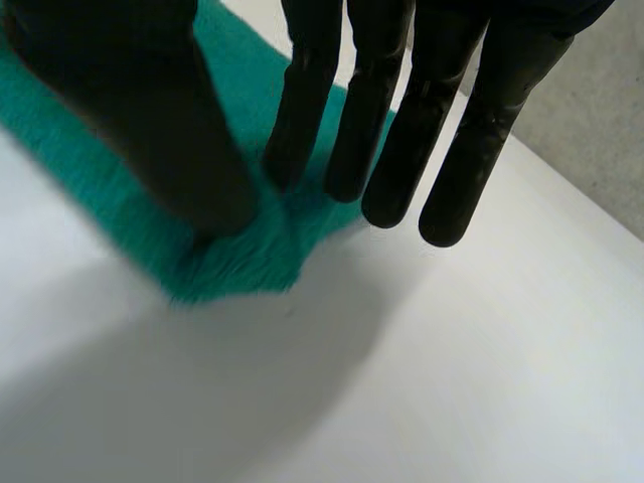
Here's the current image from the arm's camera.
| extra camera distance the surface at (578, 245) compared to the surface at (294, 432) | 9.8 inches |
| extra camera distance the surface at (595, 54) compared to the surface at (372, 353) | 13.5 inches |
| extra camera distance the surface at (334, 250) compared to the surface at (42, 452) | 3.8 inches |
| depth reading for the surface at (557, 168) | 22.4 inches |
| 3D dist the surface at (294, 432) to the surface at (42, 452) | 2.7 inches |
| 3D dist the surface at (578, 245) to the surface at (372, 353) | 12.4 inches |
